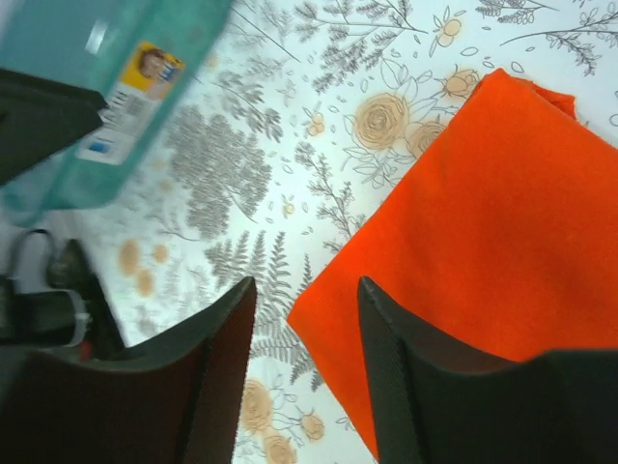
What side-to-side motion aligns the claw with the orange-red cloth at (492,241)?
right: 9.3 centimetres
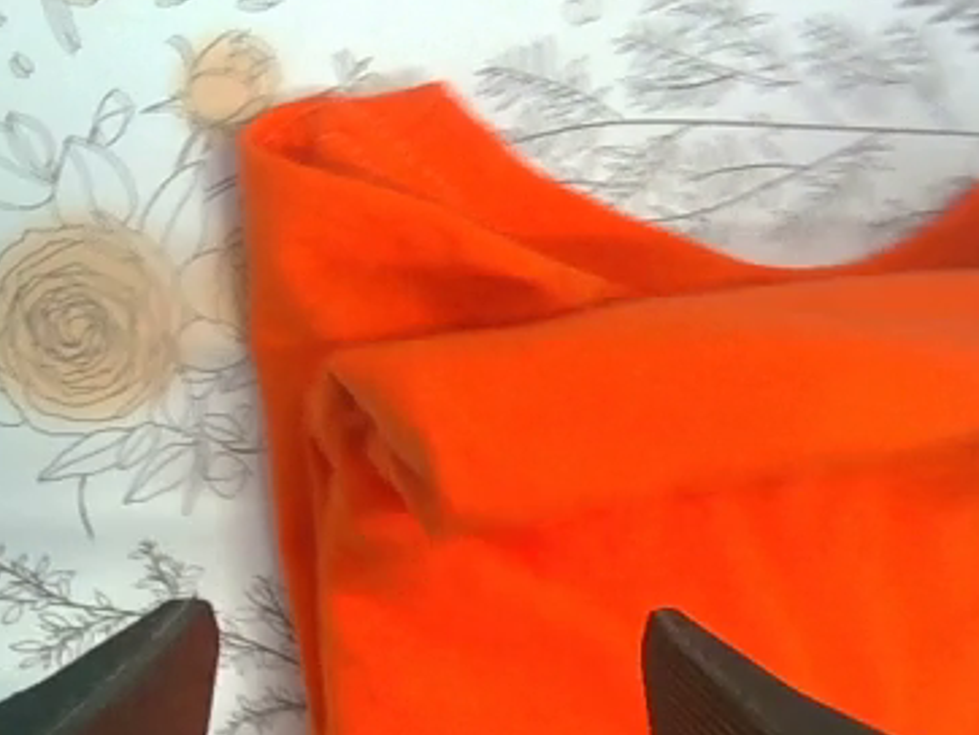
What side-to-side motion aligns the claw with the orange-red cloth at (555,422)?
right: 2.3 centimetres
